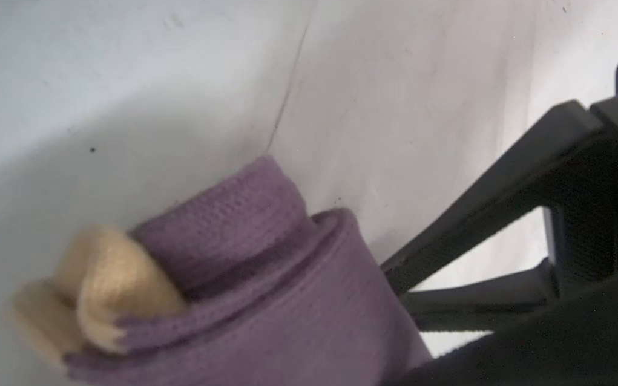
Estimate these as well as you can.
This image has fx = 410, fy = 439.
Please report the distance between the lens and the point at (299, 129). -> roughly 0.138 m
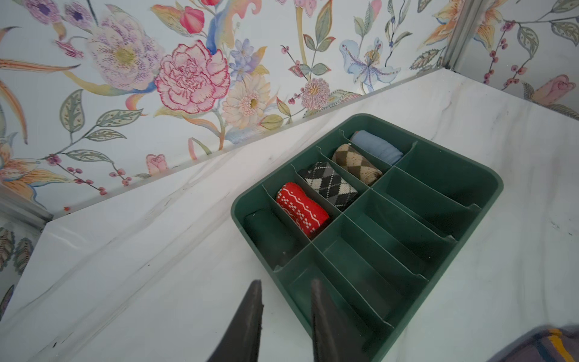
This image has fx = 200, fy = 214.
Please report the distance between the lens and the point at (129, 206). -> roughly 0.446 m
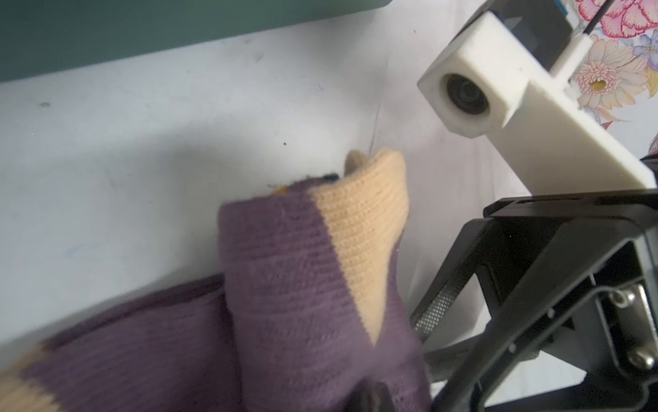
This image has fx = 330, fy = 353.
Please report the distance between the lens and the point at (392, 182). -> roughly 0.087 m
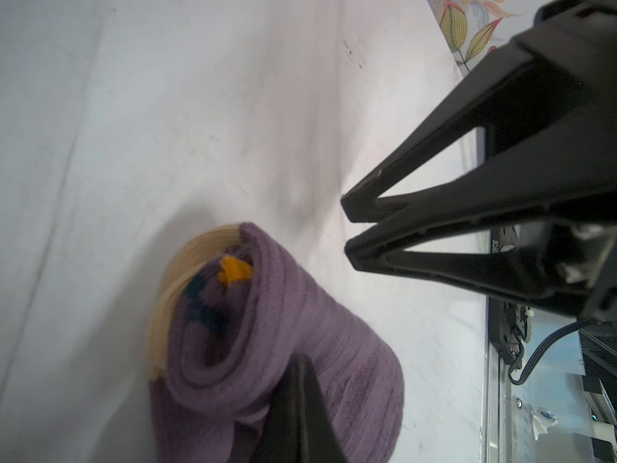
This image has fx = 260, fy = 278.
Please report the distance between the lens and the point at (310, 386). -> roughly 0.079 m
